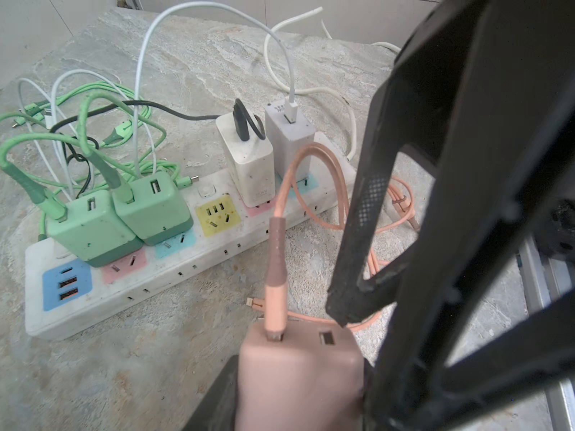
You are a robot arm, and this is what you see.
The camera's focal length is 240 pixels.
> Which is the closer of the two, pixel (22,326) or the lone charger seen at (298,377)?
The lone charger seen at (298,377)
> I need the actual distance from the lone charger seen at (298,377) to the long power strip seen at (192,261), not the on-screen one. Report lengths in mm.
Roughly 161 mm
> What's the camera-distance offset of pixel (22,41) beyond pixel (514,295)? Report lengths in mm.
Roughly 210 mm
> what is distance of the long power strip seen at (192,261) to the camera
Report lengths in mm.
Roughly 207 mm
